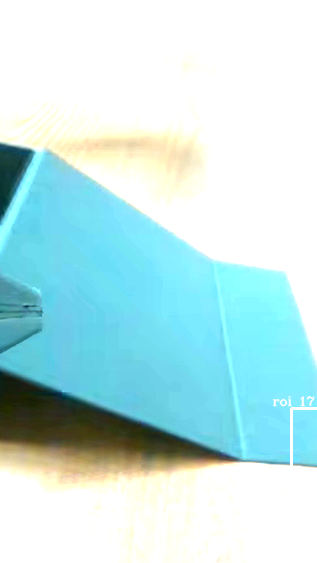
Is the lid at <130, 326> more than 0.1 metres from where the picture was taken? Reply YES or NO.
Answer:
YES
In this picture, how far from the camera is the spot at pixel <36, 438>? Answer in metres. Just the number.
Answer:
0.228
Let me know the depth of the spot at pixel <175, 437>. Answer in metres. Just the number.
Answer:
0.223
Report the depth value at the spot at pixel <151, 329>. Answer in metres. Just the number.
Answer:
0.261
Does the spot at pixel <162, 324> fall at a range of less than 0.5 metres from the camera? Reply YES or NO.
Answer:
YES
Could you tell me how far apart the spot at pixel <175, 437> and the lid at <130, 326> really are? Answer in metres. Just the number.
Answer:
0.072
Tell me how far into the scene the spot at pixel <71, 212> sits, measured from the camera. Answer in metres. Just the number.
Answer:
0.284
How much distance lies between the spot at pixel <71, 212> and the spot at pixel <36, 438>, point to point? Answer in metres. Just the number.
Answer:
0.151
